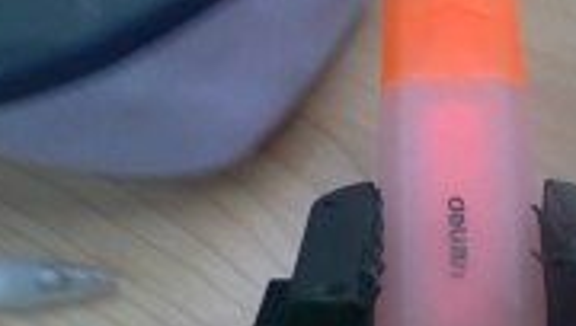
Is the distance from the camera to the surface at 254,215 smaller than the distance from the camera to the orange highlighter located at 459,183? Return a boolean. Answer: False
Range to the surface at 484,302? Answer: 80 millimetres
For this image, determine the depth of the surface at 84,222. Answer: 190 millimetres
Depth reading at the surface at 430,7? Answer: 98 millimetres
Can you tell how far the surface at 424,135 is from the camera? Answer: 90 millimetres
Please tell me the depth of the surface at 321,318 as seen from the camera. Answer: 72 millimetres
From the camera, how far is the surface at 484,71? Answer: 92 millimetres
